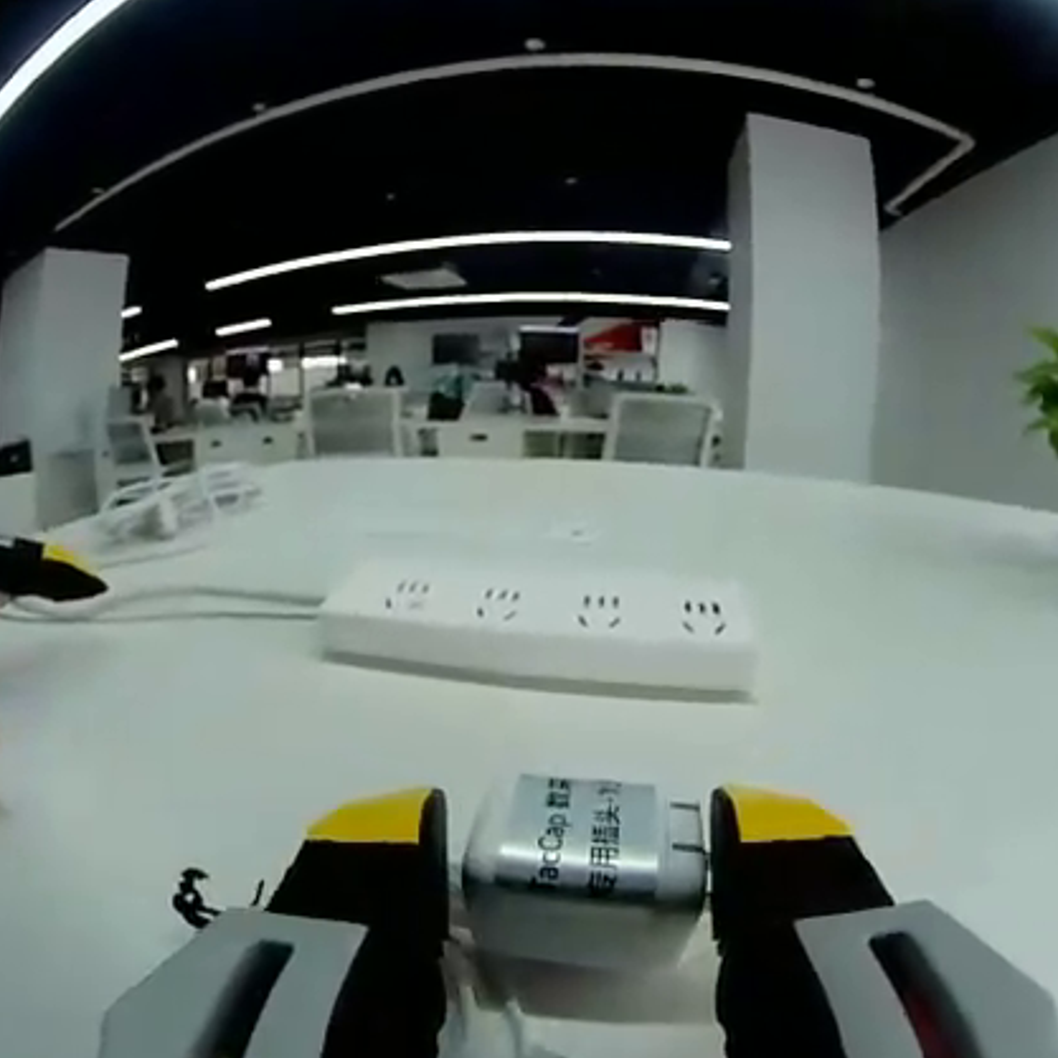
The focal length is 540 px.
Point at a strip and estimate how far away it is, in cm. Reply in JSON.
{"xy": [544, 625], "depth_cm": 23.2}
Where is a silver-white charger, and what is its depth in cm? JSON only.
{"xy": [587, 858], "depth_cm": 9.4}
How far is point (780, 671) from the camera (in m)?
0.266
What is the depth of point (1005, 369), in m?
1.871
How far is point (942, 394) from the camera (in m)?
2.415
